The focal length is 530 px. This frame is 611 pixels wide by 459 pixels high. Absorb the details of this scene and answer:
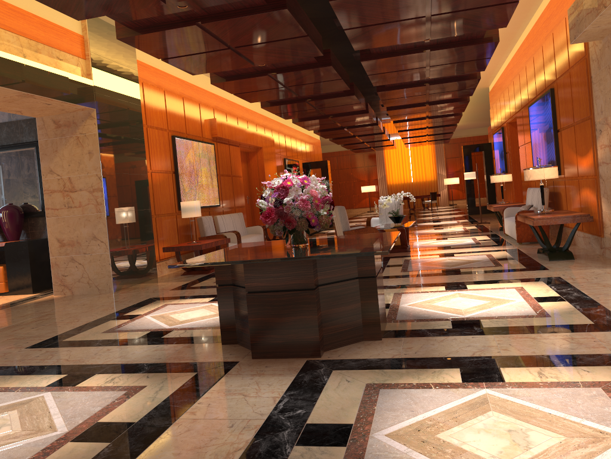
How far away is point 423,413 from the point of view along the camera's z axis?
269 centimetres

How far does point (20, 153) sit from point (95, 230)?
2710 mm

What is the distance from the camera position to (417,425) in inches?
100

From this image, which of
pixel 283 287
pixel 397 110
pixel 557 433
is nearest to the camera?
pixel 557 433

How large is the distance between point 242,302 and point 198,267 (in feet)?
17.5

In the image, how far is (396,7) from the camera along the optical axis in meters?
6.24

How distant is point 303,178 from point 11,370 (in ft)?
9.06

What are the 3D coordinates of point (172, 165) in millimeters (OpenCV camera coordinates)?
(-2564, -815, 10166)

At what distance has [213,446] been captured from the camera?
8.28ft

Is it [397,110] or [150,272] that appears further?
[397,110]

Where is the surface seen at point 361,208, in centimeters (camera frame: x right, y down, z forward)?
(332, 0, 3143)

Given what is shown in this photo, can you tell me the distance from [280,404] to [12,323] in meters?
4.56

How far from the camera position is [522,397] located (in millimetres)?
2768

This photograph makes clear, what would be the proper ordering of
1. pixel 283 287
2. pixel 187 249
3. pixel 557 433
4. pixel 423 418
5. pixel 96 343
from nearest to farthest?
pixel 557 433, pixel 423 418, pixel 283 287, pixel 96 343, pixel 187 249

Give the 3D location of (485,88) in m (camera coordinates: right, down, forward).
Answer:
(5.88, -3.92, 17.27)

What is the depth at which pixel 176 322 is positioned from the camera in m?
5.39

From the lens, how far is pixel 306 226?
4264mm

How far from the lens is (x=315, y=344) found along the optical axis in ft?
12.4

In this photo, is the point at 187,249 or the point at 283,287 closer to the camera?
the point at 283,287

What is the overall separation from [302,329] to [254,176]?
12009mm

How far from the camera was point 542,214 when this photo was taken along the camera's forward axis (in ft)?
24.8

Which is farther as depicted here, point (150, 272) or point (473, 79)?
point (473, 79)

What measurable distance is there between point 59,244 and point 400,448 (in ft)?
23.3
